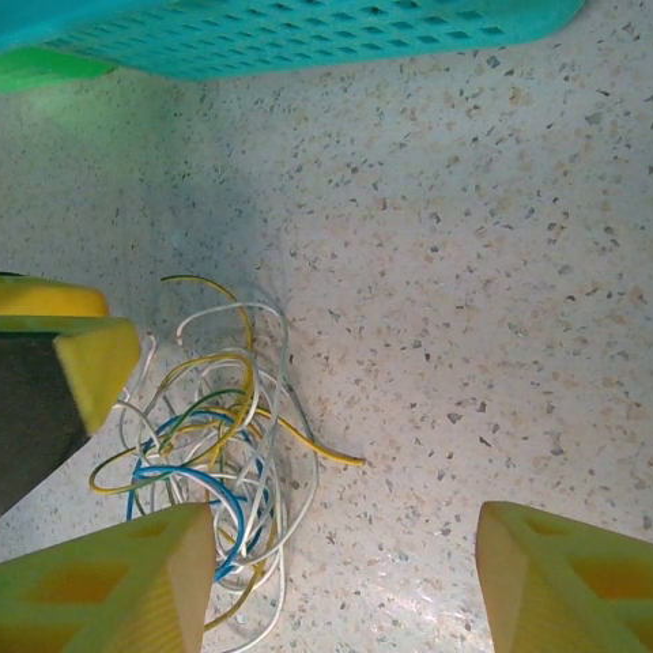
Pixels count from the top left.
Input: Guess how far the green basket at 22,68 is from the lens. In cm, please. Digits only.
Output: 31.3
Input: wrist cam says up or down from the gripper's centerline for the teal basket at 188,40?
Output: up
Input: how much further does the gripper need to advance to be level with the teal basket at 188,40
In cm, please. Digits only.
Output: 14.1
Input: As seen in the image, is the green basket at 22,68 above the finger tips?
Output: yes
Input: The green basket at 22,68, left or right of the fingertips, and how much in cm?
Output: 19.0 left
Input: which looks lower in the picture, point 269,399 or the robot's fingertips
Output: the robot's fingertips
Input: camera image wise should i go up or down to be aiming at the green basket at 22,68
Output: up
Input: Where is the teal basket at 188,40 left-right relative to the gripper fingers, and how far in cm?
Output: 5.4 left
